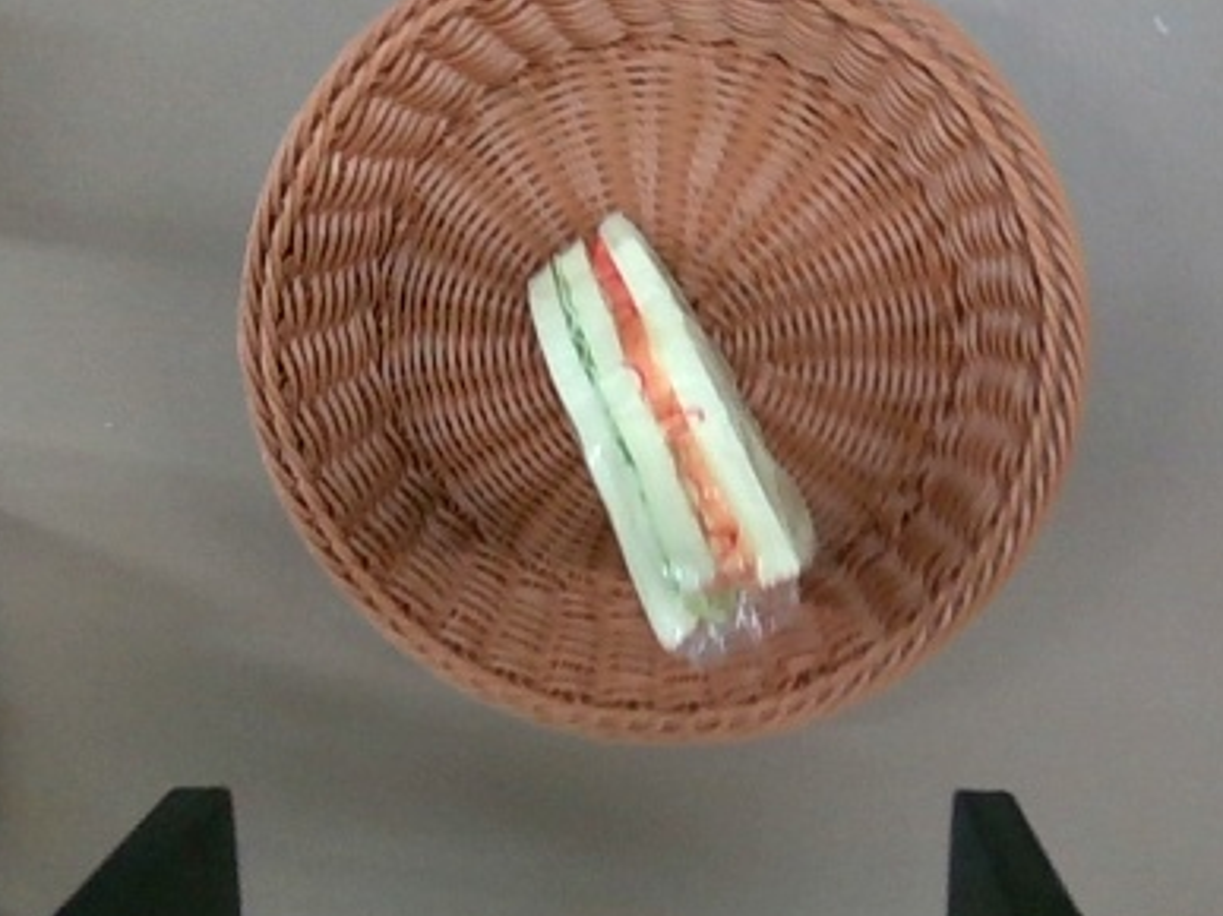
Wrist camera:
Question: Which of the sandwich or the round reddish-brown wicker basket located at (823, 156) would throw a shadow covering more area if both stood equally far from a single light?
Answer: the round reddish-brown wicker basket

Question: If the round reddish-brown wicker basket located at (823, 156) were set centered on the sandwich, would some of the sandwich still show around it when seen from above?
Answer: no

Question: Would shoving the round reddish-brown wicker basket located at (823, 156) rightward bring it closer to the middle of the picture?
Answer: no

